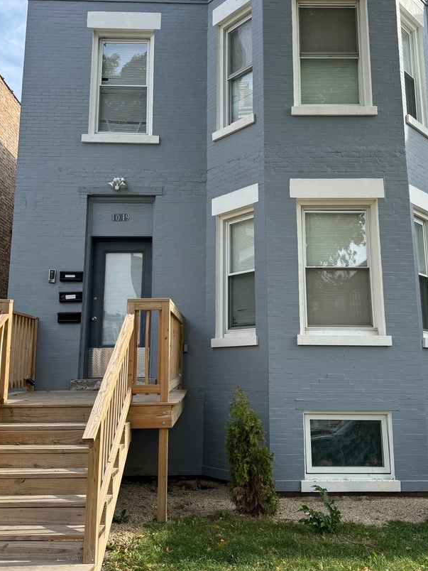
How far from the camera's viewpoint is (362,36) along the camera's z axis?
26.5 ft

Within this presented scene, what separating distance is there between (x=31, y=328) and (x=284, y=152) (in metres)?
4.02

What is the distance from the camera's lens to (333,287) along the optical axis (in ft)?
24.7

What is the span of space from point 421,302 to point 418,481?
90.5 inches

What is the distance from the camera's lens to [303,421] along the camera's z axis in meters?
7.13

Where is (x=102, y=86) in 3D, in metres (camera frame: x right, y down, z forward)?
(-1.68, -3.01, 9.04)

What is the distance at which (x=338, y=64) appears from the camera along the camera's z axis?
8149 mm

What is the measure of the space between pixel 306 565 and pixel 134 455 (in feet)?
12.6

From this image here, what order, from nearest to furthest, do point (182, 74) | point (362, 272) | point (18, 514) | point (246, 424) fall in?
point (18, 514) → point (246, 424) → point (362, 272) → point (182, 74)

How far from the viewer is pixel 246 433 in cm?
621

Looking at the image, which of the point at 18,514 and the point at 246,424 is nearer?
the point at 18,514

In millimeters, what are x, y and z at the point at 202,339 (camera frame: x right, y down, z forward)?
(-151, 729, 8186)

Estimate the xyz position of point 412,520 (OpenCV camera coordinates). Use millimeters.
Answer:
(1964, 2320, 6009)

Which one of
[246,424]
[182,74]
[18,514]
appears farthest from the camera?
[182,74]

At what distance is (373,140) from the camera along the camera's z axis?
25.3ft

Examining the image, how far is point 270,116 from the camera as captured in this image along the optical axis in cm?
780

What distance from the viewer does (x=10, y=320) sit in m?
6.47

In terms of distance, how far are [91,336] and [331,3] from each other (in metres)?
5.74

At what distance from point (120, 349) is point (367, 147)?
435cm

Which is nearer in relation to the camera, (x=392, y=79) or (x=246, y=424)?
(x=246, y=424)

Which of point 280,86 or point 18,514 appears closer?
point 18,514

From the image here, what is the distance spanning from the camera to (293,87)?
789 centimetres

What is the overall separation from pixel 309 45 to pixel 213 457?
5.69 meters
